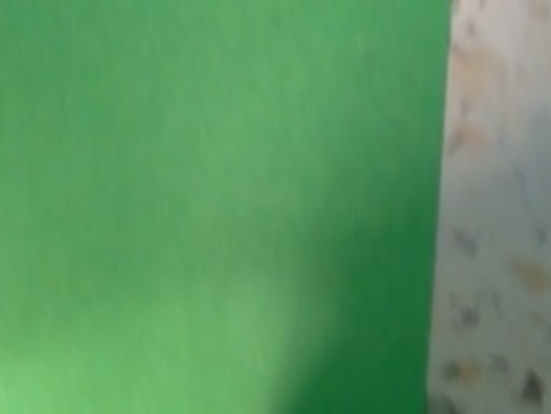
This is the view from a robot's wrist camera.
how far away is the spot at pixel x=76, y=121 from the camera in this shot 8.6 centimetres
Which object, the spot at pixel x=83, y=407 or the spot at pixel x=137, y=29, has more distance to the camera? the spot at pixel x=83, y=407
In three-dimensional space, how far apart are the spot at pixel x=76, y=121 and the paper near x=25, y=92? 0.8 centimetres
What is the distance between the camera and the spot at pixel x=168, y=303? 8.8 centimetres
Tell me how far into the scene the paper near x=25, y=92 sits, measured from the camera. 8.8 centimetres
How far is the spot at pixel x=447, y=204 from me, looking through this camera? 7.1 centimetres
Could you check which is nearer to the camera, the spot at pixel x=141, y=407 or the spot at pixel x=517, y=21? the spot at pixel x=517, y=21
